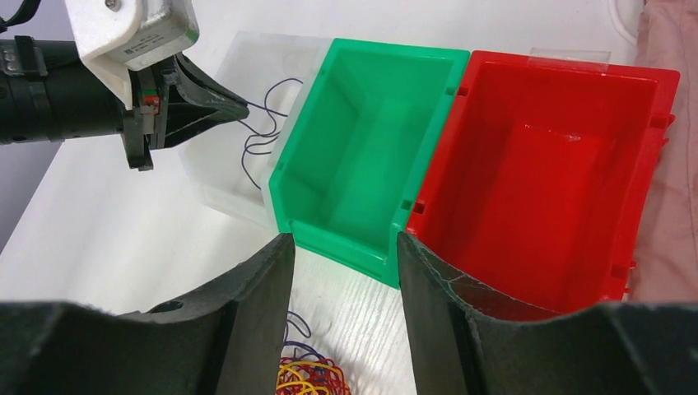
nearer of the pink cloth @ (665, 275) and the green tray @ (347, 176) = pink cloth
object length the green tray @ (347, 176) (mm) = 180
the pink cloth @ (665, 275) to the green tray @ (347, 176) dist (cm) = 24.8
